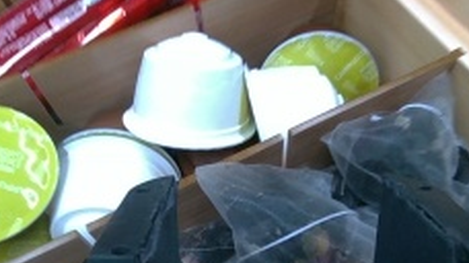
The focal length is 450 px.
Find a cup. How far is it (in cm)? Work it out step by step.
Location: (107, 161)
Endpoints: (52, 202), (147, 142)
Apparent size = √((147 - 52)² + (202 - 142)²) = 112 px
Actual size ≈ 4.0 cm
Distance from the camera = focal length · actual size / apparent size = 450 · 4.0 / 112 = 16.1 cm
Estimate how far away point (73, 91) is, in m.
0.177
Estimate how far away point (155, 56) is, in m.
0.163
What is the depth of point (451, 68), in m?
0.157
